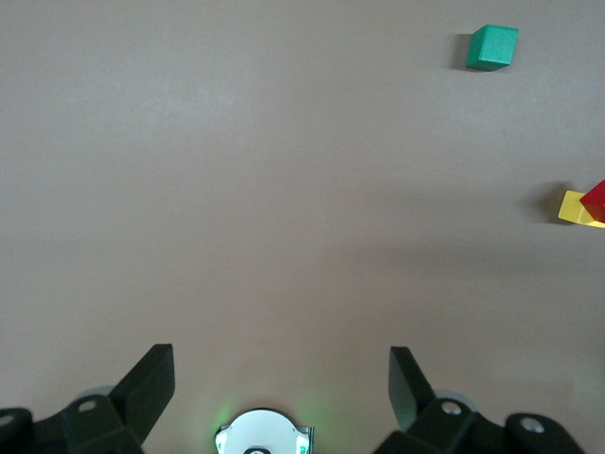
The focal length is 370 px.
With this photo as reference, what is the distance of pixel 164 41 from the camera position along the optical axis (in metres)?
0.575

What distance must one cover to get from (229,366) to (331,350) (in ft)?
0.657

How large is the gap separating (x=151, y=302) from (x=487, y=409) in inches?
27.05

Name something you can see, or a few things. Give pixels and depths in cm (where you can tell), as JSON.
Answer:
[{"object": "green cube", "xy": [491, 47], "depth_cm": 53.8}, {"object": "red block", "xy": [596, 201]}, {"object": "yellow block", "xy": [577, 209], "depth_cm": 60.5}]

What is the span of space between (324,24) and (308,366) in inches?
23.65

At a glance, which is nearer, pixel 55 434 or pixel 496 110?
pixel 55 434

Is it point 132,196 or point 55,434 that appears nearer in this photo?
point 55,434

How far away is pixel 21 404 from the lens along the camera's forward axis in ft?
2.394

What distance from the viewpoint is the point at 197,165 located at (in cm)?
62.0

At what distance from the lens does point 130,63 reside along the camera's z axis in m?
0.583

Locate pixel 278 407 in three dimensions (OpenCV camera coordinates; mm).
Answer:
(-54, 351, 728)

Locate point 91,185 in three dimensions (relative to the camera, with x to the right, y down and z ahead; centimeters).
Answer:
(-37.0, -7.8, 62.9)

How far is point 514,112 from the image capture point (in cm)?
59.6

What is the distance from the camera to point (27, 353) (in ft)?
2.308

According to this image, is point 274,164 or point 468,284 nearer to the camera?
point 274,164

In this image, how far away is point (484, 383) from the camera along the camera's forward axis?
711mm

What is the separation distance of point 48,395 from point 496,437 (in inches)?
34.88

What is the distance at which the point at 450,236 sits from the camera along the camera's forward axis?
645mm
